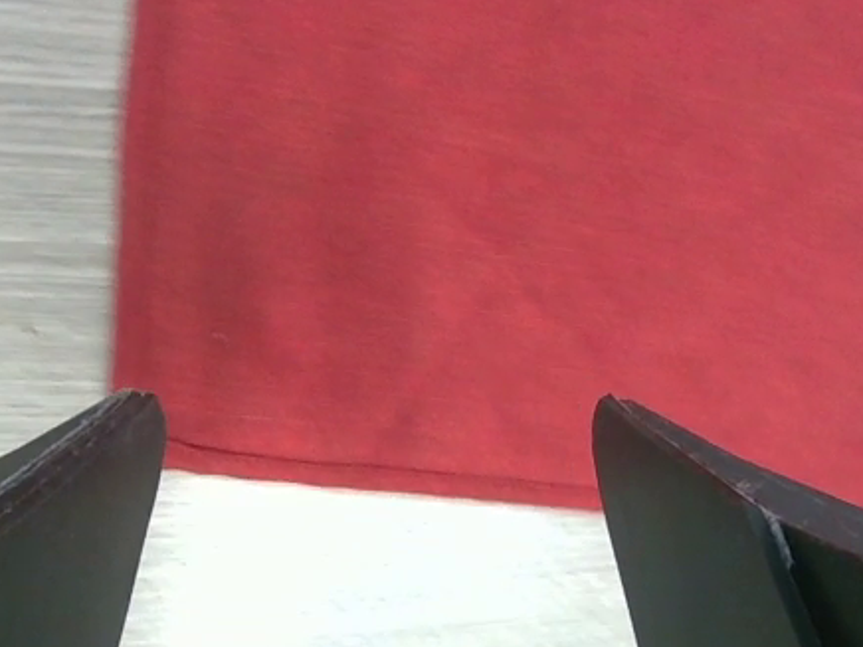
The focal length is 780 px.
Q: Estimate the left/right move needed to align the gripper with the cloth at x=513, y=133. I need it in meters. Leave out the unit. Use signs: + is right.
A: 0.045
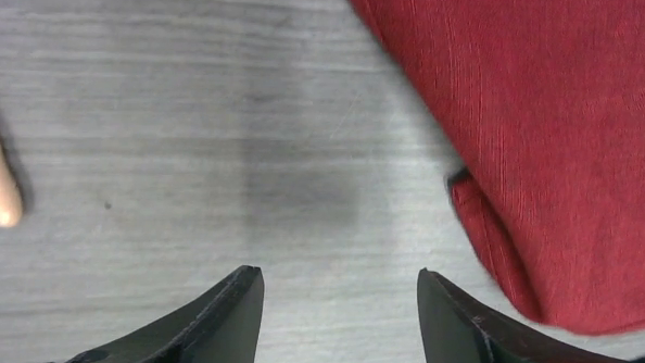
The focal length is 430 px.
Q: Estimate the left/right move needed to align the gripper with the cloth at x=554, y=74. I need it in meters. Leave out the unit. Positive means right.
A: 0.088
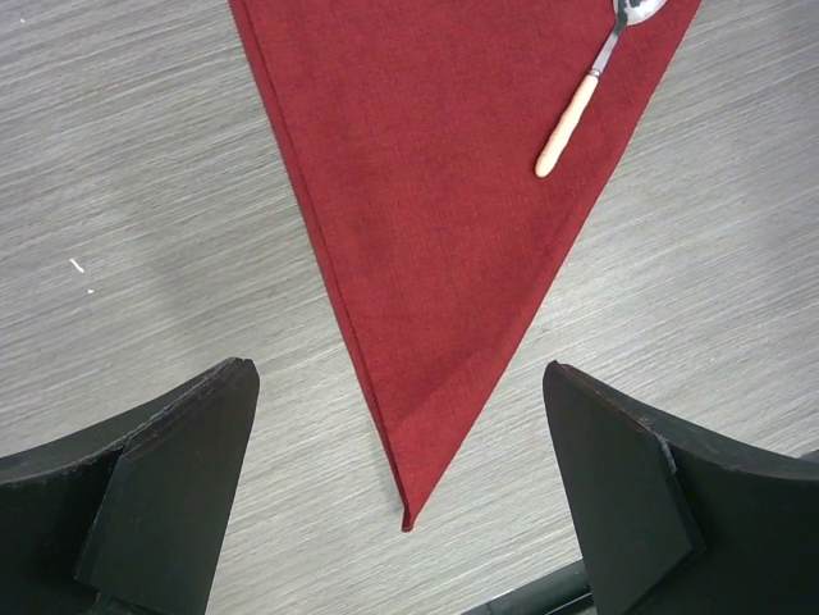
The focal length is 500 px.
Q: Estimate the left/right move needed to align the gripper with the cloth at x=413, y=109. I need it in meters. Leave out the unit. Count right as positive.
A: 0.007
